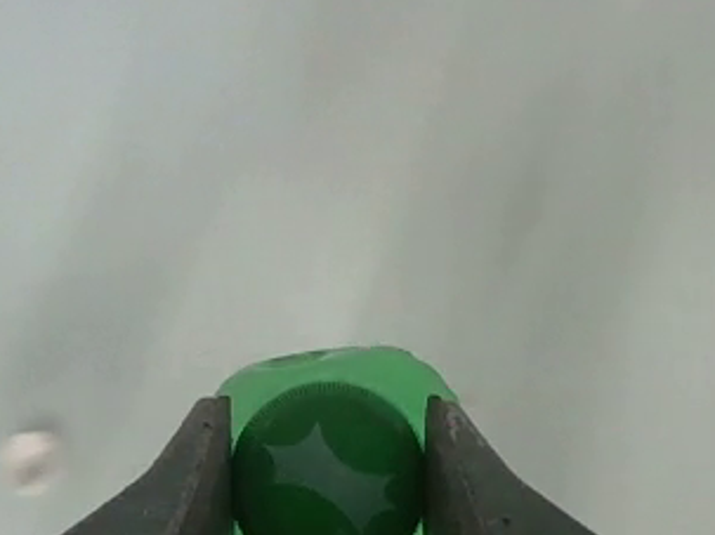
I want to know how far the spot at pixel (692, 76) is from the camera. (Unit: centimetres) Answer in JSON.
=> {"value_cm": 41.1}
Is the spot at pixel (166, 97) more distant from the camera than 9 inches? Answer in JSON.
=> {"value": true}
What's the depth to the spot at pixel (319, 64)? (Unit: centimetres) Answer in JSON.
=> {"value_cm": 49.1}
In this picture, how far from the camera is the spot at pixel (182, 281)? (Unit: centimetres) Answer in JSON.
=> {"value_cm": 46.8}
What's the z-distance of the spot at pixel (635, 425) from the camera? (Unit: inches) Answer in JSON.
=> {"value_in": 14.2}
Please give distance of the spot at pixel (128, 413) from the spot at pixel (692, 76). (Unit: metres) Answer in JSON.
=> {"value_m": 0.305}
